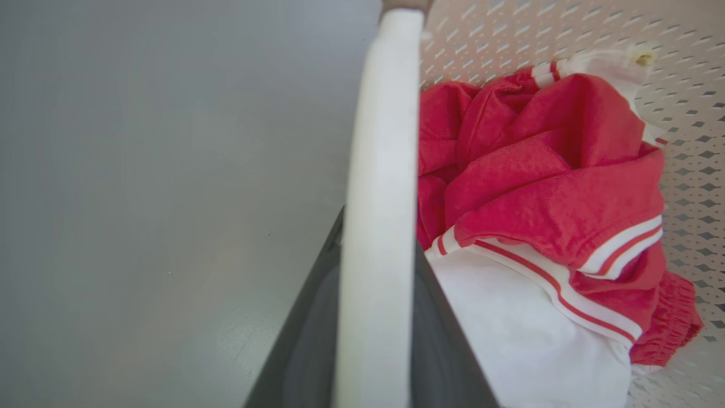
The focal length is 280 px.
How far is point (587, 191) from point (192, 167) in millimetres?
223

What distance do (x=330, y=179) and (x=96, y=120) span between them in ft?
0.53

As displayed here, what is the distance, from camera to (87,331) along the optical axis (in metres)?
0.18

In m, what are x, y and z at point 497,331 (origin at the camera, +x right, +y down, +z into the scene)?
(0.072, 0.072, 0.145)

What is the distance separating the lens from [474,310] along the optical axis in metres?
0.15

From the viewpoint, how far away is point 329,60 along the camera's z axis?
201mm

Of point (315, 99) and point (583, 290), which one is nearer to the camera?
point (583, 290)

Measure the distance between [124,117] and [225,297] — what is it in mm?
140

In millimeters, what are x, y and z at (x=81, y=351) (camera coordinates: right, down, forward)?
(-196, 109, 181)

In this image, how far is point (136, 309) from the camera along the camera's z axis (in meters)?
0.19

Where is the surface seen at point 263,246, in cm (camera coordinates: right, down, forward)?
(-7.0, 3.6, 19.9)

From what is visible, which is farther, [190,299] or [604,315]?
[190,299]

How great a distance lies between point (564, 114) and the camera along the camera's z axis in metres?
0.14

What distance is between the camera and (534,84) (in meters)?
0.16

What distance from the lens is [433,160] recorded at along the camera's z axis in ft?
0.54

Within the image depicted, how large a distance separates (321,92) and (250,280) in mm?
146

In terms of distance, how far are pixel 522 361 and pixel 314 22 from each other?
0.25 meters

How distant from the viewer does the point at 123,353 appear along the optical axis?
0.19 meters

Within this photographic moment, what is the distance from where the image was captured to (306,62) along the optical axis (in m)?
0.20
